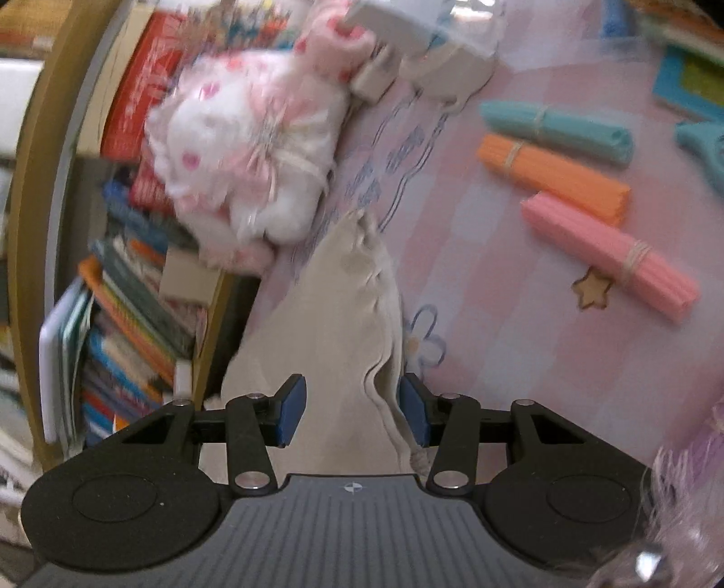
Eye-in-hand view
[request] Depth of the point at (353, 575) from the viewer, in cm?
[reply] It's about 3.5 cm away.
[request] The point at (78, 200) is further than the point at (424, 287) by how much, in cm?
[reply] 21.0 cm behind.
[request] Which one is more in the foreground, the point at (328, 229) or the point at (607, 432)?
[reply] The point at (607, 432) is in front.
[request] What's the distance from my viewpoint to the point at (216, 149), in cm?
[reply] Its depth is about 24.1 cm.
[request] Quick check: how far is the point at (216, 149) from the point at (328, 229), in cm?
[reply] Somewhere around 11.6 cm.
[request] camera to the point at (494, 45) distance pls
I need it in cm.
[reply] The depth is 13.3 cm.
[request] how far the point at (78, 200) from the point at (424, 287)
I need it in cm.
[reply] Best guess: 52.8 cm.
